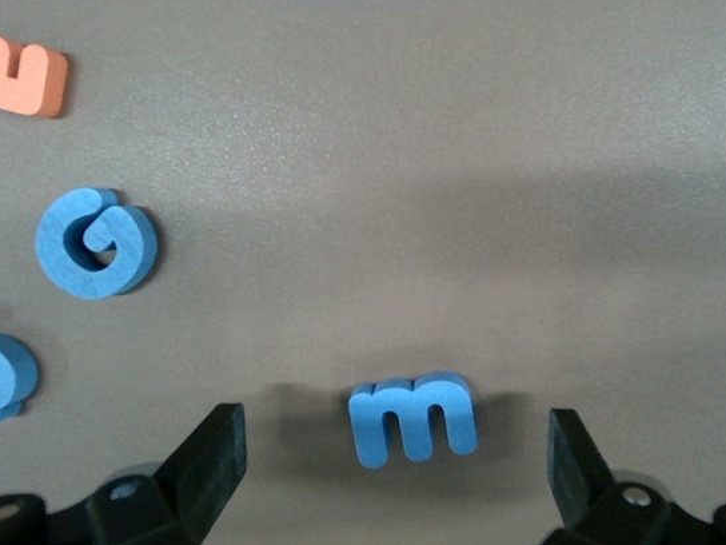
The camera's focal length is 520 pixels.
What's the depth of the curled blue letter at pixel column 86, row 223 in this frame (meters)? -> ~0.153 meters
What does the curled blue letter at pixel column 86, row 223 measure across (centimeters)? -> ~3.3 centimeters
